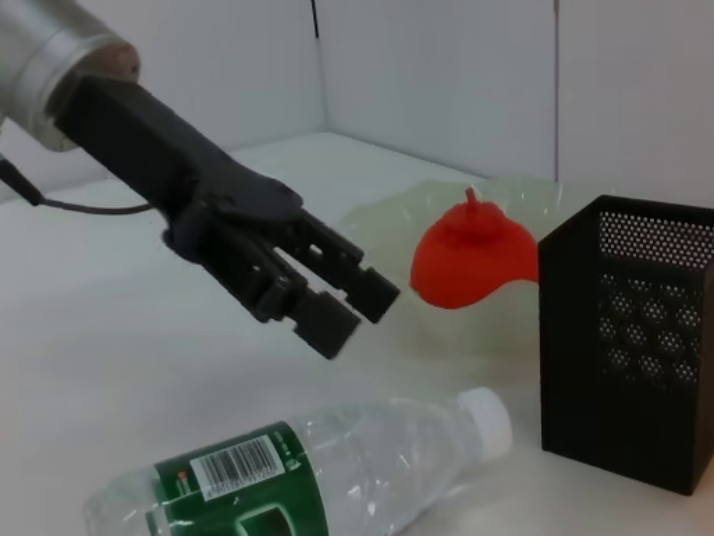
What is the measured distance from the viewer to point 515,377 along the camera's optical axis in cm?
47.6

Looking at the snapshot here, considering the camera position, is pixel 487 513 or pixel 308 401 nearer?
pixel 487 513

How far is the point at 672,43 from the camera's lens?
23.72 inches

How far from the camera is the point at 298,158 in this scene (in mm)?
957

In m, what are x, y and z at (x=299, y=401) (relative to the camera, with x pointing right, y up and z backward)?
(-0.032, -0.074, -0.472)

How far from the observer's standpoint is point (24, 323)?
604mm

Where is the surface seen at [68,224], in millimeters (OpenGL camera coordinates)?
(-268, 41, -800)

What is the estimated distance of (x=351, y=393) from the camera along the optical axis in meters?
0.476

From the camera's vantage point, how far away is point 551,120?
0.728 m

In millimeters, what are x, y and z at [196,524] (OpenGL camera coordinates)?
(-58, -93, -312)

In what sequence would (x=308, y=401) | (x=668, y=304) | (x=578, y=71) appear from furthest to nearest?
(x=578, y=71) > (x=308, y=401) > (x=668, y=304)

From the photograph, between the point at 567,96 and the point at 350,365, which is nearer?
the point at 350,365

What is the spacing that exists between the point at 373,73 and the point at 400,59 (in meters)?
0.058

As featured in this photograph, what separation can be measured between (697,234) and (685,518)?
5.05 inches

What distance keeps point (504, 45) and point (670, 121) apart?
0.186 m

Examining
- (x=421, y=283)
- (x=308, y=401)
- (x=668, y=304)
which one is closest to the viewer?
(x=668, y=304)

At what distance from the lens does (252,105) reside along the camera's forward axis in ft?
3.296

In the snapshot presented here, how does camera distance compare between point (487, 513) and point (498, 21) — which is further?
point (498, 21)

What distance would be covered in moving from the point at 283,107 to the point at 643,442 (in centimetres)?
73.9

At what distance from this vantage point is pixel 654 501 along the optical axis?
371 millimetres

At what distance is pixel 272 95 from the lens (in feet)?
3.325

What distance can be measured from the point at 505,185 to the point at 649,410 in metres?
0.295

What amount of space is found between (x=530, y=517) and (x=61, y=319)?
0.374 metres
